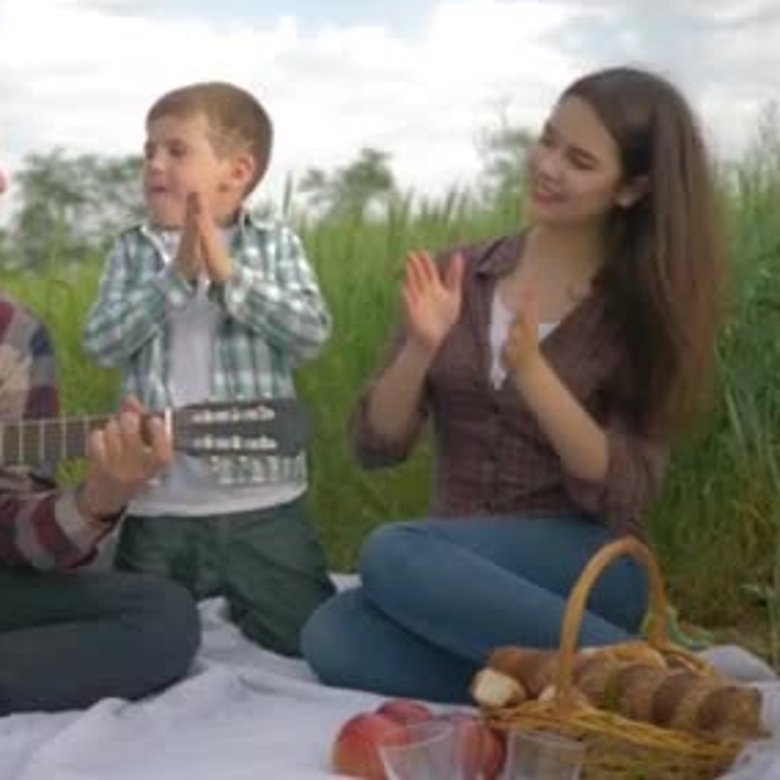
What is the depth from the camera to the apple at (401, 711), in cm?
330.3
